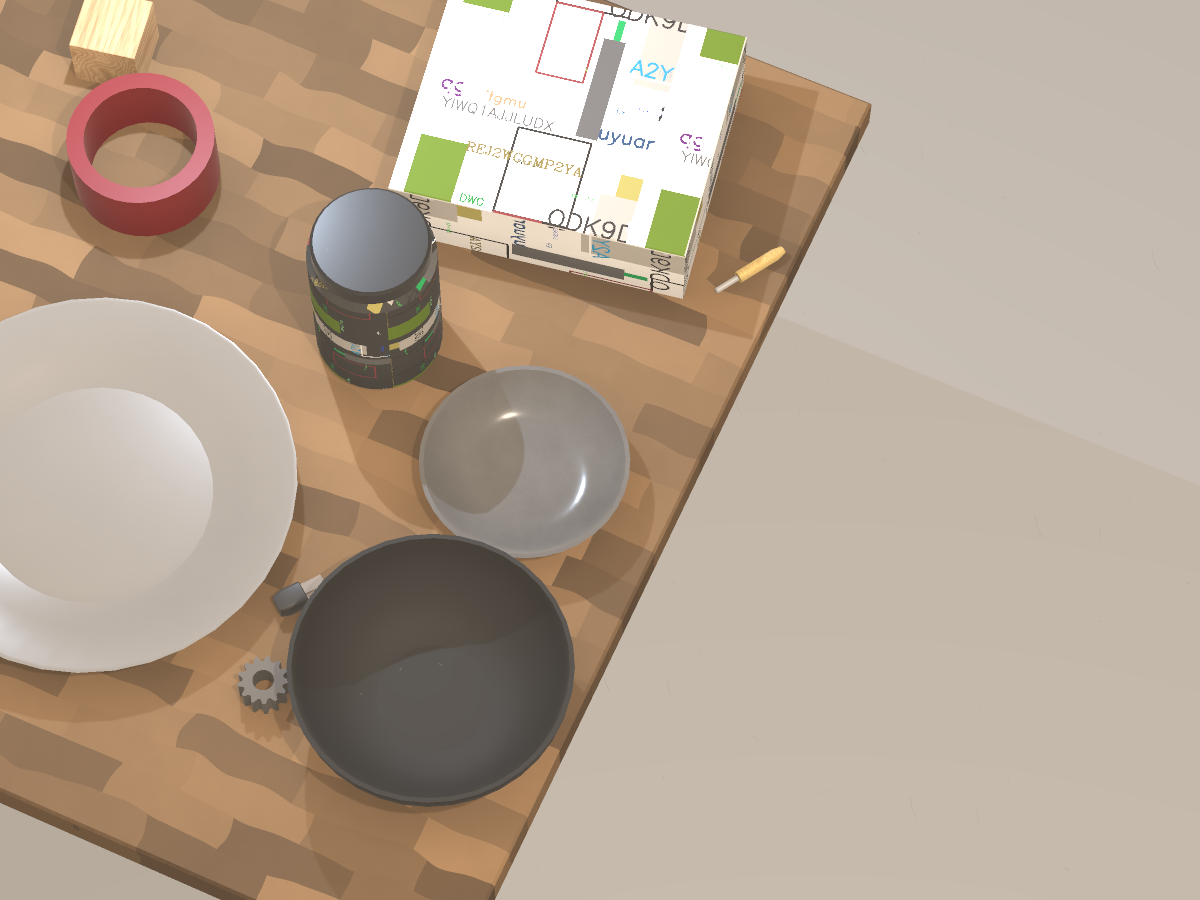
the jar at pixel x=375, y=288 depth (from camera) - 2.6 meters
sensor-to-bowl at pixel x=524, y=460 distance - 2.7 meters
camera-to-cube at pixel x=113, y=39 distance - 2.7 meters
nearer the camera, pixel x=1188, y=162 or pixel x=348, y=193 - pixel x=348, y=193
point-to-point distance the bowl at pixel x=524, y=460–pixel x=1188, y=162 - 1.2 meters
farther of pixel x=798, y=293 and pixel x=368, y=731 - pixel x=798, y=293
distance from the cube at pixel x=113, y=39 to the jar at pixel x=375, y=288 - 0.3 meters
